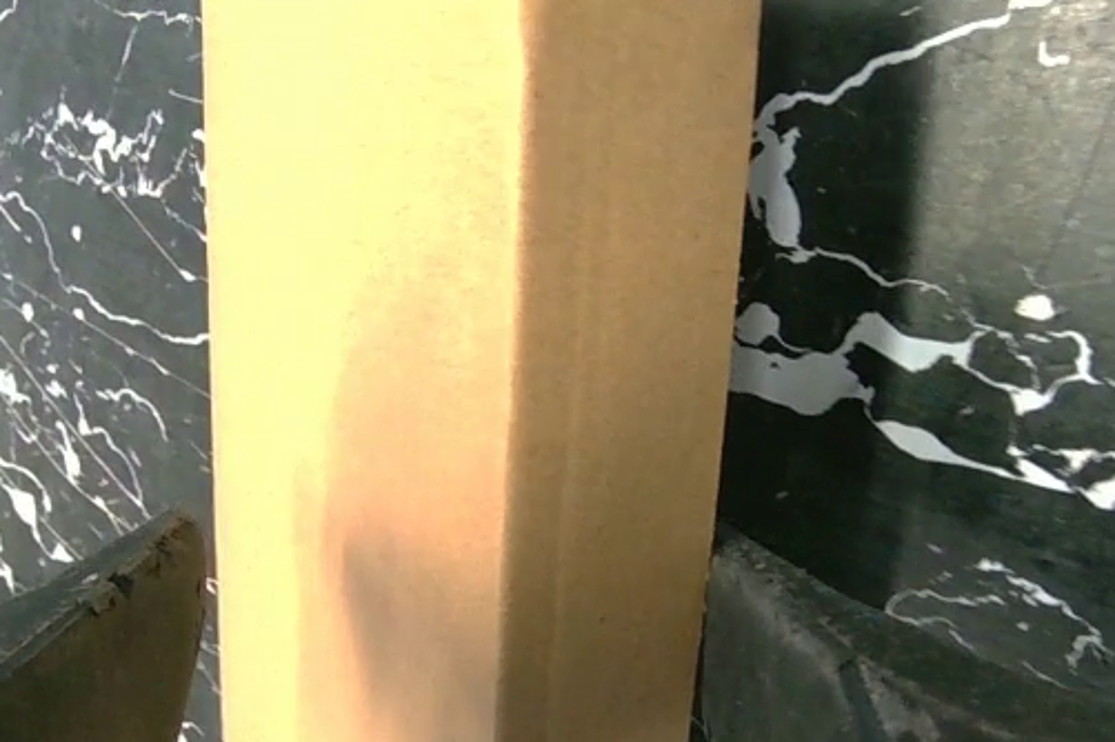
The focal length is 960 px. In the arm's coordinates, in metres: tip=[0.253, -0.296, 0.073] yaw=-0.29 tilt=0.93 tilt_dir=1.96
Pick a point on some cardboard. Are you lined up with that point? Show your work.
Cardboard: pixel (483, 38)
Spot straight below the gripper: (440, 538)
Gap right in the image ~ 0.021 m
Gap up in the image ~ 0.069 m
Image right, in the arm's axes = (cos(yaw), sin(yaw)) = (cos(-0.29), sin(-0.29)) = (0.958, -0.286)
Image up, in the arm's axes = (-sin(yaw), cos(yaw)) = (0.286, 0.958)
Move = gap right * image right + gap up * image up = 0.021 * (0.958, -0.286) + 0.069 * (0.286, 0.958) = (0.040, 0.060) m
Target = tip + move = (0.253, -0.296) + (0.040, 0.060) = (0.293, -0.236) m
Length of the move = sqrt(0.040**2 + 0.060**2) = 0.072 m
Lined up (within 0.02 m)? 0.072 >= 0.02, so no
